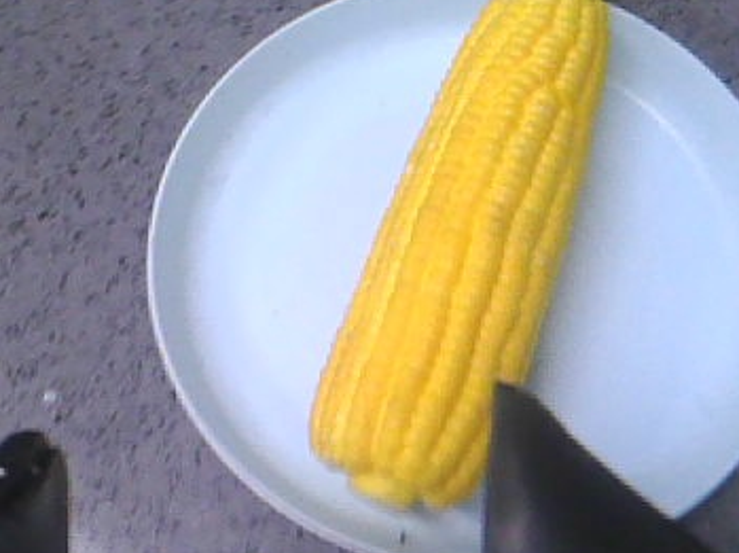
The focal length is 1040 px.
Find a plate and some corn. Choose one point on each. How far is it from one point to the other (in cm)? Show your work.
Plate: at (665, 352), depth ≈ 30.0 cm
Corn: at (449, 304), depth ≈ 27.4 cm
Offset in the image plane ≈ 6.8 cm
Depth offset = 30.0 − 27.4 = 2.6 cm
Total distance = √(offset in the image plane² + depth offset²) = √(6.8² + 2.6²) = 7.3 cm
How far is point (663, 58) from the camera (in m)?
0.320
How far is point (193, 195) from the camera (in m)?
0.331
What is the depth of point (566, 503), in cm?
9.2
